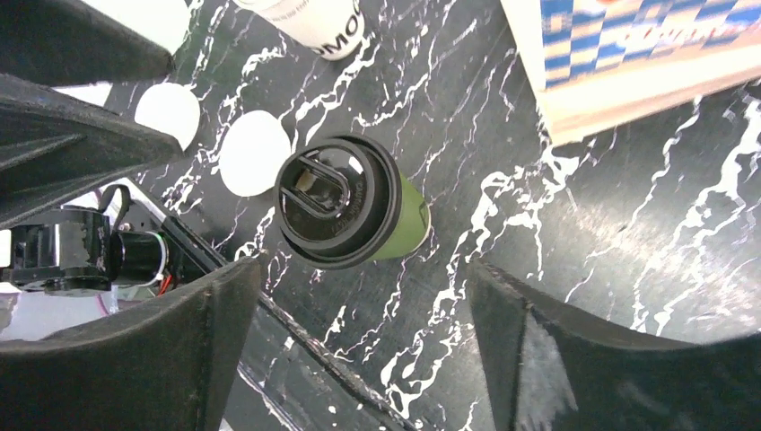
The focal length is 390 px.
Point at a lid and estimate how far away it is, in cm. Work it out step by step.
Position in the image: (334, 183)
Edge pixels: (333, 139), (333, 257)
Size in the image = 257 - 139 = 118 px
Physical size ≈ 7.4 cm
Depth = focal length · physical size / size in the image = 390 · 7.4 / 118 = 24.5 cm
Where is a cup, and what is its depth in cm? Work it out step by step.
Position in the image: (353, 215)
Edge pixels: (336, 137), (362, 262)
Size in the image = √((362 - 336)² + (262 - 137)²) = 128 px
Physical size ≈ 8.1 cm
Depth = focal length · physical size / size in the image = 390 · 8.1 / 128 = 24.7 cm
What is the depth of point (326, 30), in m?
0.354
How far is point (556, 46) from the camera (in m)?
0.175
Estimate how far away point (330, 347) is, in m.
0.362
